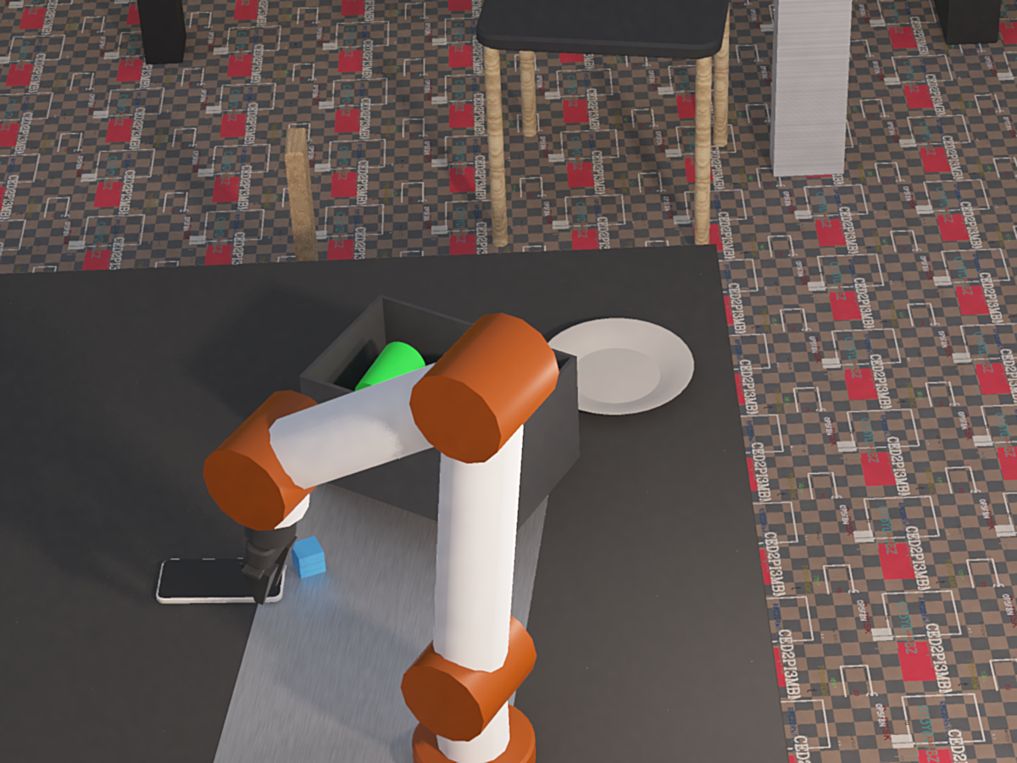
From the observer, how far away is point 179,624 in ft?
10.980

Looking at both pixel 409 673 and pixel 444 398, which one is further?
pixel 409 673

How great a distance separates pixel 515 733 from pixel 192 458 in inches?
28.12

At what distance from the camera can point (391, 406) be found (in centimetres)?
280.8

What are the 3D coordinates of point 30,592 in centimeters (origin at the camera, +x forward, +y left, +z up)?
(340.4, 60.9, -26.8)

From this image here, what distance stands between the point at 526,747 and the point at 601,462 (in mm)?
565

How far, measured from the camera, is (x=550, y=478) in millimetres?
3507

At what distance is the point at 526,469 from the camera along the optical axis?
135.03 inches

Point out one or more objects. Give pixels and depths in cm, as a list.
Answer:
- block (308, 557): 338.8 cm

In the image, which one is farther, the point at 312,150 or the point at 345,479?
the point at 312,150

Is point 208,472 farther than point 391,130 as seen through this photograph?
No

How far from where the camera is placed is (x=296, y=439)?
2.908 m

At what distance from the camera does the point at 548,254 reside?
12.936 ft

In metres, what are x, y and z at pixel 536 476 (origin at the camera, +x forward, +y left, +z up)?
(3.465, -0.037, -0.123)

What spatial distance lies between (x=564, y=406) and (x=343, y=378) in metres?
0.303

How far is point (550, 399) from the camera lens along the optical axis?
3.433 m

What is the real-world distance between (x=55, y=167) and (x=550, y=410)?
83.81 inches

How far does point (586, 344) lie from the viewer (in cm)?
375.3
